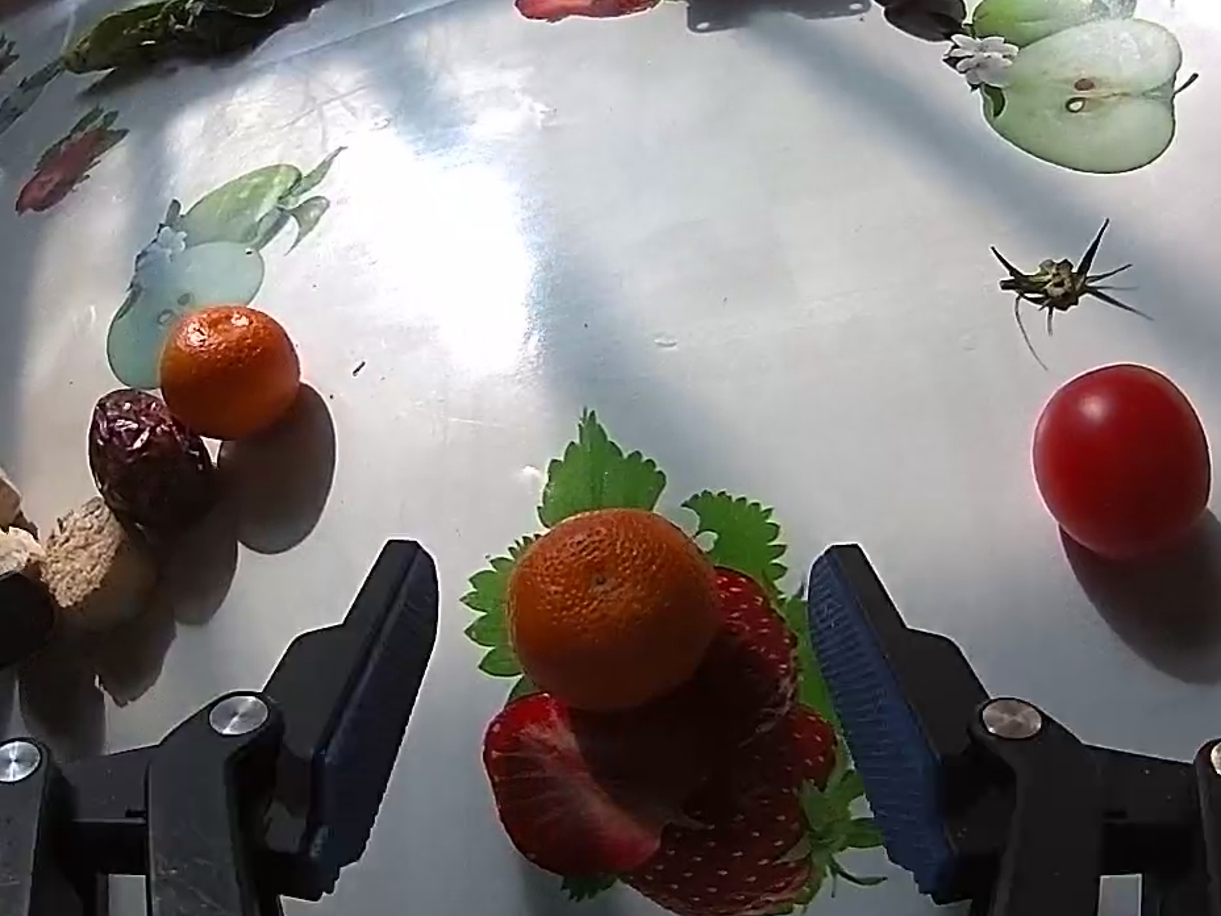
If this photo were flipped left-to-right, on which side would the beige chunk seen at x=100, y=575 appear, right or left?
Right.
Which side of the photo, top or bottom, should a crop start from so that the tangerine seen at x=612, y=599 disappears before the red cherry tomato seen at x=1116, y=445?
Bottom.
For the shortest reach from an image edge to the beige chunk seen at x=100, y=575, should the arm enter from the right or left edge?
Left.
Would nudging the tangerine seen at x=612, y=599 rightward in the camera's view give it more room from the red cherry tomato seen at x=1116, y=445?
No.
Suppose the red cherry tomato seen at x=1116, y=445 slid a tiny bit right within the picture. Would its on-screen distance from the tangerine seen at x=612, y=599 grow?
Yes.
